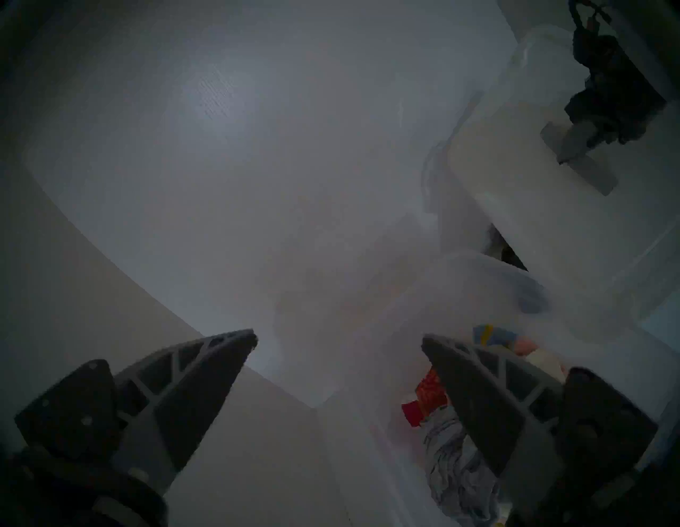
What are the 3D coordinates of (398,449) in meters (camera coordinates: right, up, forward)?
(0.114, -0.357, 0.455)

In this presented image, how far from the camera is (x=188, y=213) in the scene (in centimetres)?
40.9

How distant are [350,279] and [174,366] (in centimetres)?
48.7

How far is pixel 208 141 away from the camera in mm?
382

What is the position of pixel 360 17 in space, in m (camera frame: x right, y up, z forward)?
(0.039, 0.424, 0.380)

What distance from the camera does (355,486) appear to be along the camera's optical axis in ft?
1.460

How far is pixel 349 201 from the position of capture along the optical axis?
493 millimetres

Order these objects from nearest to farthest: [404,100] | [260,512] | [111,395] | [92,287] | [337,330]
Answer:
[111,395] < [260,512] < [92,287] < [404,100] < [337,330]

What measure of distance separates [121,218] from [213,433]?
0.361 m

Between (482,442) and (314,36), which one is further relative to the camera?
(314,36)

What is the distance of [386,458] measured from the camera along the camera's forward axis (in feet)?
1.491

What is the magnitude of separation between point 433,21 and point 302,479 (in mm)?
881

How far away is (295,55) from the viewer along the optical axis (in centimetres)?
37.5

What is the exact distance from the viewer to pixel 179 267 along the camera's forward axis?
1.419ft

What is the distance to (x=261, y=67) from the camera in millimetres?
368

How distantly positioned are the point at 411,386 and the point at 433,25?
2.415 feet

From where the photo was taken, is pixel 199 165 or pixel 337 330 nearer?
pixel 199 165
